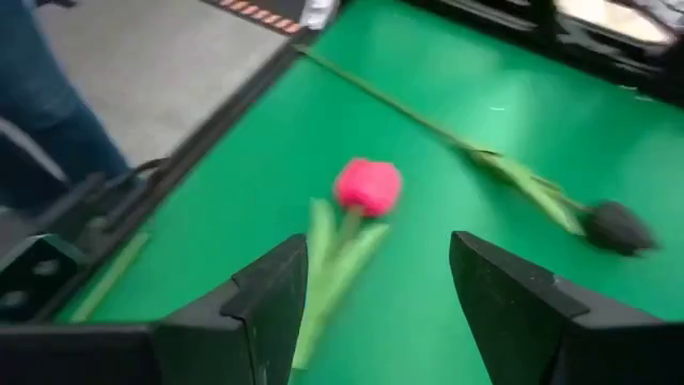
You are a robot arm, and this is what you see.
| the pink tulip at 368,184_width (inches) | 2 |
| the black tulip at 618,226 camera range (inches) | 10 |
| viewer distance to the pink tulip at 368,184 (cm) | 23 |
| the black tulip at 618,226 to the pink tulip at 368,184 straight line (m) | 0.18 |
